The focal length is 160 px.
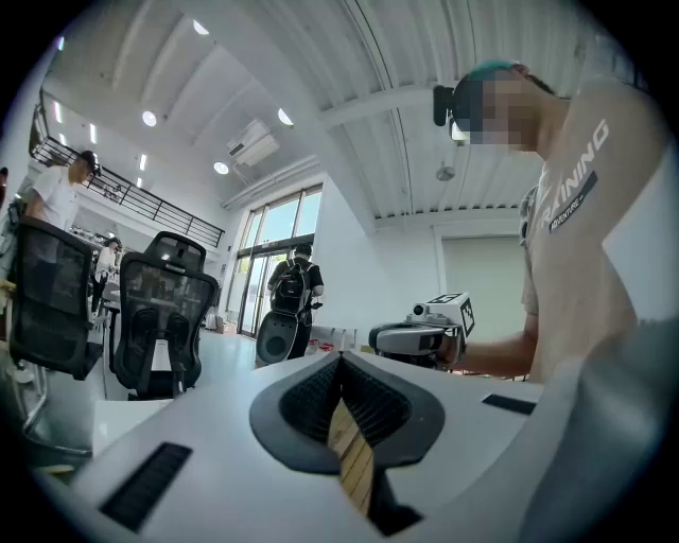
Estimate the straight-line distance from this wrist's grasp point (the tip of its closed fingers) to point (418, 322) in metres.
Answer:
0.178

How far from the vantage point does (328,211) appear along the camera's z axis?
3393 mm

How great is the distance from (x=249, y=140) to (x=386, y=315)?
529.0 cm

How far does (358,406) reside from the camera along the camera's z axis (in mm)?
82

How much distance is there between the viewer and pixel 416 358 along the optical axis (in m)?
0.196

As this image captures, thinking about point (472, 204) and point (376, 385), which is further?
point (472, 204)

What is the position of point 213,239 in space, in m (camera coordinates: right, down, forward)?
(-4.519, -1.245, 4.962)

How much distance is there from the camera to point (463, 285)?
2.068 meters

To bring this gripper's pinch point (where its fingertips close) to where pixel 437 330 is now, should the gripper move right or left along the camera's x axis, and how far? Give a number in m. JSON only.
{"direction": "right", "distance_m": 0.127}

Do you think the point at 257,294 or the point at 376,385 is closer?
the point at 376,385

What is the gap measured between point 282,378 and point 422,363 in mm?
212

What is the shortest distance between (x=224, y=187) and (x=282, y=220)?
312.7 centimetres

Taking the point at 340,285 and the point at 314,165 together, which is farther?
the point at 314,165

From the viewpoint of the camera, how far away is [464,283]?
206.8 centimetres

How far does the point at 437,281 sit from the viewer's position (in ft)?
7.161

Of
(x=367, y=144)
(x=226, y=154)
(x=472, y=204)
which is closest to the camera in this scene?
(x=367, y=144)

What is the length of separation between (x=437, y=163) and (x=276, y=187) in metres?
4.482

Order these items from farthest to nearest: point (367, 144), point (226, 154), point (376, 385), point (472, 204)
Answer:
1. point (226, 154)
2. point (472, 204)
3. point (367, 144)
4. point (376, 385)

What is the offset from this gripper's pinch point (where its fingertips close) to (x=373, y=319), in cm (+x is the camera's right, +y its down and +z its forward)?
(56.4, 67.9, 230.6)

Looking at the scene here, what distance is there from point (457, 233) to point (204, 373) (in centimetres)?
465.4

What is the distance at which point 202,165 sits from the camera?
12.536ft

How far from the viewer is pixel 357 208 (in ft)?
7.256

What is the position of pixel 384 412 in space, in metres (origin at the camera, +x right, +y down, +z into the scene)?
(0.023, 0.069, 0.063)

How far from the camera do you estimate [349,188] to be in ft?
6.060

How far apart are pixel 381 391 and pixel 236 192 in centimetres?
720.6

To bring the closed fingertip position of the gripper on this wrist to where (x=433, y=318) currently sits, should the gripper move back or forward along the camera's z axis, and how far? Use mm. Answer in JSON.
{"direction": "forward", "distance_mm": 114}

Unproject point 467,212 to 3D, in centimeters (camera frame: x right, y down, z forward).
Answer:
(213.8, -99.7, 212.3)
